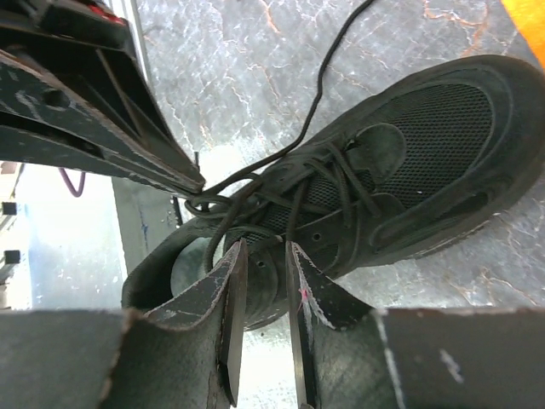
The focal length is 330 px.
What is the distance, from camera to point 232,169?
1.075 ft

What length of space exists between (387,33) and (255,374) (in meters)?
0.298

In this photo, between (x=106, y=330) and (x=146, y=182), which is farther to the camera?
(x=146, y=182)

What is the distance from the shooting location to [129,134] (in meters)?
0.153

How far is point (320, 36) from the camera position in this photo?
0.274 meters

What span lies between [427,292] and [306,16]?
0.240 metres

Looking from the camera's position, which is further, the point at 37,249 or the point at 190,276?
the point at 37,249

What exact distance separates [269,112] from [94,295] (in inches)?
14.78

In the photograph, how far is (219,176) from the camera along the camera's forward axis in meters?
0.338

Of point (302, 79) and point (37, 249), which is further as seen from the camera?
point (37, 249)

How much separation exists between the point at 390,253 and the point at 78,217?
1.672 ft

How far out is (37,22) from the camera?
123mm

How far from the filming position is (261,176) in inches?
7.75

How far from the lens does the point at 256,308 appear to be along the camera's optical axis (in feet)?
0.630

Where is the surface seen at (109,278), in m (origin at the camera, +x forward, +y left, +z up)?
(0.456, 0.223, -0.100)

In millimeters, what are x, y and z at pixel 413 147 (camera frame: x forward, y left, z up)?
(155, -67, 27)

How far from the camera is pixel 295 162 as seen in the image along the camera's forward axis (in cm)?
19.1

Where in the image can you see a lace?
(209, 192)
